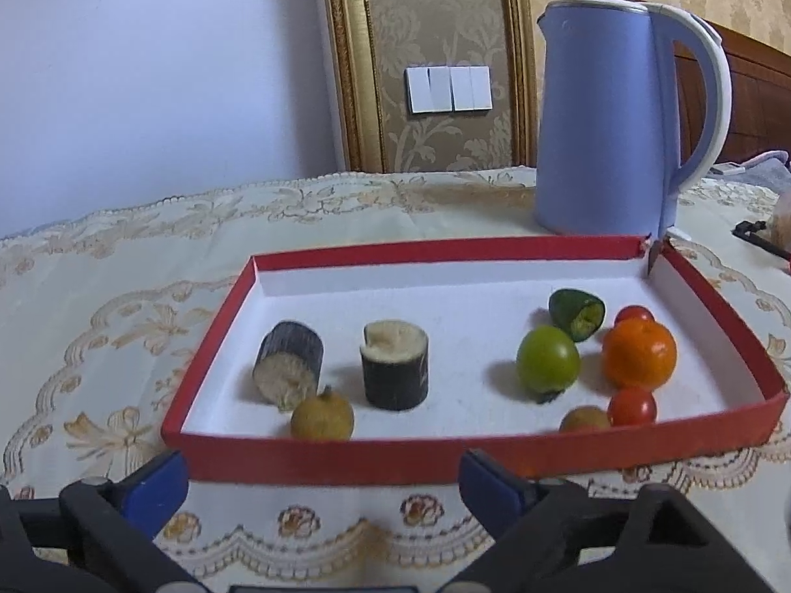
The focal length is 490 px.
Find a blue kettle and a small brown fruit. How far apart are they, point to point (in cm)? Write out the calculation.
Blue kettle: at (611, 170), depth ≈ 35.4 cm
Small brown fruit: at (322, 418), depth ≈ 21.6 cm
Offset across the image ≈ 31.2 cm
Depth offset = 35.4 - 21.6 = 13.8 cm
Total distance = √(offset across the image² + depth offset²) = √(31.2² + 13.8²) = 34.1 cm
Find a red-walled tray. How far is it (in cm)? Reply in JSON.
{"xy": [477, 294], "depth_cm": 33.2}
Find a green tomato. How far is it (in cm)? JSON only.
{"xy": [546, 358], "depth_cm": 22.7}
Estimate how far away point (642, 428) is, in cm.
17.2
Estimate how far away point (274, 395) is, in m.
0.257
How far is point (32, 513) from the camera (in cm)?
8.5
